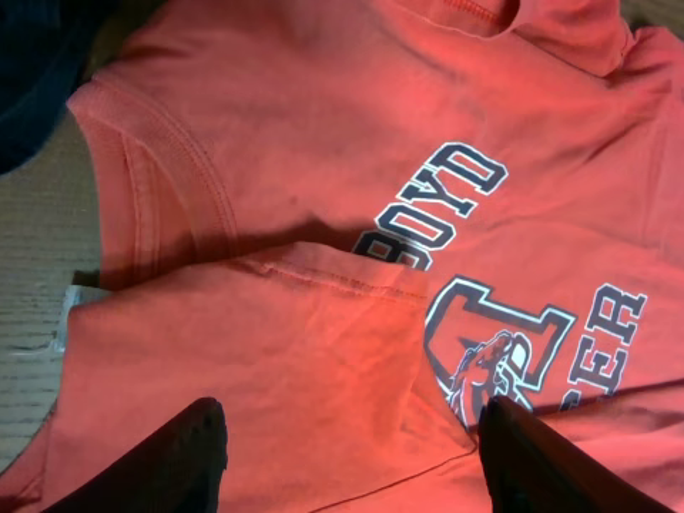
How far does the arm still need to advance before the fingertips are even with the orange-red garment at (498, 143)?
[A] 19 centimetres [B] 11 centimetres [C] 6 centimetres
[A]

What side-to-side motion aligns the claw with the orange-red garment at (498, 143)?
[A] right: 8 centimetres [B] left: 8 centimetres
[A]

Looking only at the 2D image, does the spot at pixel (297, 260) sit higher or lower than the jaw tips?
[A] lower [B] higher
[B]

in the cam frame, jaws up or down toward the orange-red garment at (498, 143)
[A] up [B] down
[A]

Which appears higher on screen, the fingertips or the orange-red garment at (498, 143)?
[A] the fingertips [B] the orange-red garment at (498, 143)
[B]

